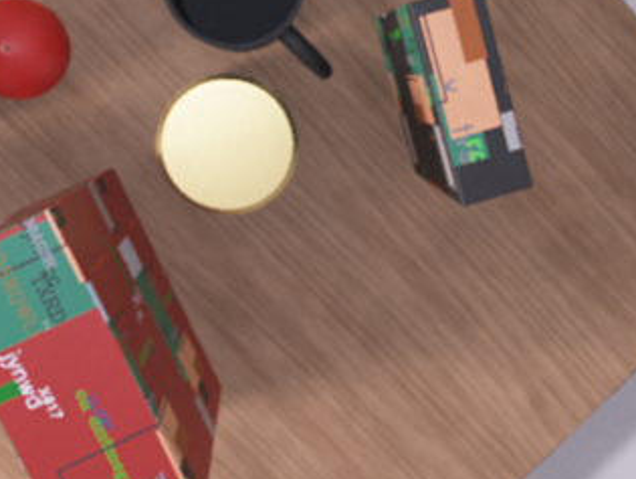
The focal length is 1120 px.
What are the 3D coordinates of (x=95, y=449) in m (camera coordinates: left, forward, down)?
(0.100, 0.520, 0.095)

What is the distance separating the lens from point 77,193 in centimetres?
57.1

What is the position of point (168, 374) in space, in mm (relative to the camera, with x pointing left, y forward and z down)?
(77, 587, 69)

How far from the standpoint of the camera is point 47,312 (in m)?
0.509

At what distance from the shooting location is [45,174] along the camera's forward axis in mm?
705

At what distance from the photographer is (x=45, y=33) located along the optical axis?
64.6cm

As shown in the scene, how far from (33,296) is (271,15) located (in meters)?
0.265

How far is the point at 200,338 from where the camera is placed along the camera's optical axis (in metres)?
0.725

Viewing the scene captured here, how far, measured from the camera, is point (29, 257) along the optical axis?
1.657 feet

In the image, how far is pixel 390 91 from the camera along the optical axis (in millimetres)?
706

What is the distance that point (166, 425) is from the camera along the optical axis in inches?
20.95

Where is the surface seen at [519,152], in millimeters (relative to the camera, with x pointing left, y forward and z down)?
(-98, 535, -42)

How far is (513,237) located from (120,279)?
27.2cm

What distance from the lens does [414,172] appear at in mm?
715
